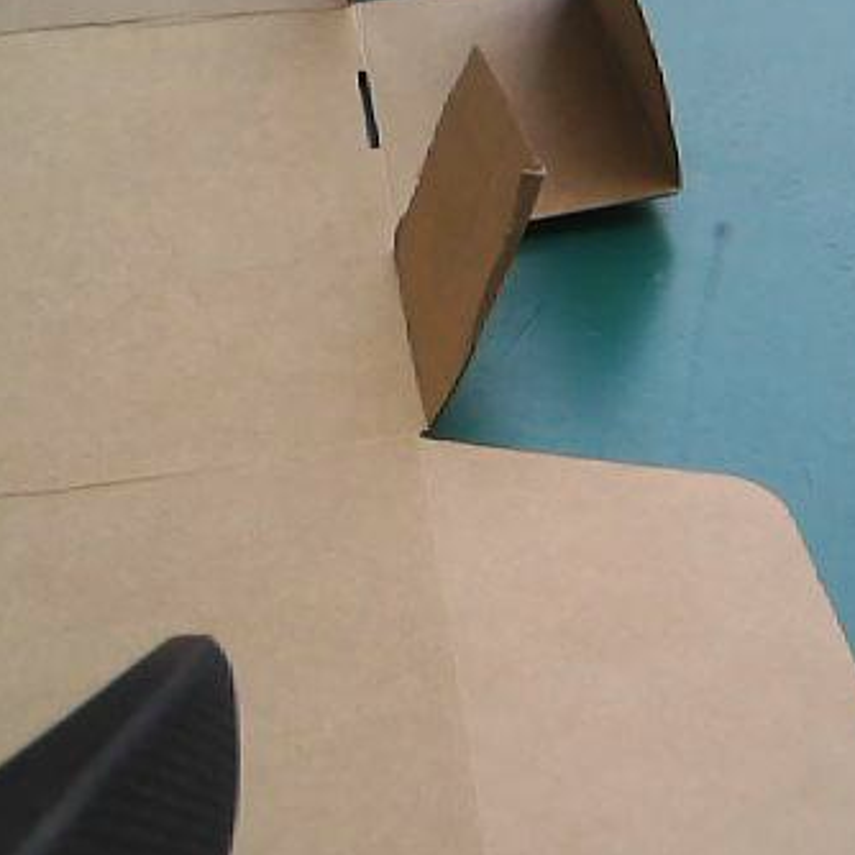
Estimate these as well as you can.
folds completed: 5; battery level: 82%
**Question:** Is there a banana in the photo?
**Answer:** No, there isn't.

**Question:** What's the distance from my viewpoint to the box at pixel (75,231) (metres)?
**Answer:** 0.436 m

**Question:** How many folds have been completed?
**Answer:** 5 folds have been completed.

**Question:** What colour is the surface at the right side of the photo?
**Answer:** Blue-green

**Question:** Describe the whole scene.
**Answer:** A piece of brown cardboard with fold lines and flaps lies partly opened out on a blue-green surface. One small flap stands up near the middle, and another part is folded up at the top. A dark, ridged gripper finger reaches in from the bottom left.

